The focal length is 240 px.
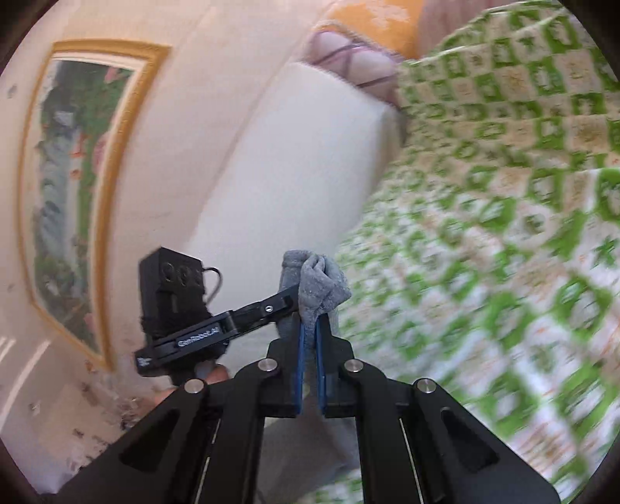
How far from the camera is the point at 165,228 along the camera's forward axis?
2.502ft

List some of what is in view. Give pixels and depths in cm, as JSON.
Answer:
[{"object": "white striped cushion", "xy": [354, 59], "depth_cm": 40.9}]

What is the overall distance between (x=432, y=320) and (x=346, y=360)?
15.9cm

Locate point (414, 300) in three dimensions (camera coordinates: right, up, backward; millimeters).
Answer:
(115, -48, -236)

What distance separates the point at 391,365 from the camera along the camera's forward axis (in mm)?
217

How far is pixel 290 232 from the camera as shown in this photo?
556mm

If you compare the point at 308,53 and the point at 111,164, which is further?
the point at 111,164

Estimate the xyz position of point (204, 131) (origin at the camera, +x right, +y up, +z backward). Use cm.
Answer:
(-33.0, 39.6, -63.5)

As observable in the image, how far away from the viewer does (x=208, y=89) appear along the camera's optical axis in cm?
57.2

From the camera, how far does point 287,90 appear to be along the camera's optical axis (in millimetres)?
505

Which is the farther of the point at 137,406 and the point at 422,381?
the point at 137,406

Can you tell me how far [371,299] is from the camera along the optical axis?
317 millimetres

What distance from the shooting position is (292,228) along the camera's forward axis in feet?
1.809

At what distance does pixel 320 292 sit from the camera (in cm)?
12.0

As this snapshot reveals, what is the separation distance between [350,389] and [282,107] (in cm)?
60.4

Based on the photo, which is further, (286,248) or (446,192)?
(286,248)

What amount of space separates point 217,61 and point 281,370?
84.4cm

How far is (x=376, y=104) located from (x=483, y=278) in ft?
1.493
